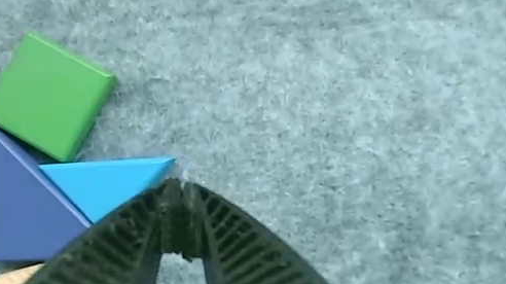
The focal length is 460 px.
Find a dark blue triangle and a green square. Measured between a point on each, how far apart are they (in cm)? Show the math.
Dark blue triangle: pixel (13, 208), depth: about 15.7 cm
Green square: pixel (47, 94), depth: about 16.1 cm
Gap across the image: about 4.0 cm
Depth gap = 16.1 - 15.7 = 0.4 cm
Straight-line distance = sqrt(gap across the image^2 + depth gap^2) = sqrt(4.0^2 + 0.4^2) = 4.0 cm
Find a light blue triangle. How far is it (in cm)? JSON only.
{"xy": [103, 181], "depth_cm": 15.5}
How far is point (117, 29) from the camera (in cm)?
17.2
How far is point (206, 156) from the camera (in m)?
0.16
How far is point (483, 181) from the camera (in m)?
0.16
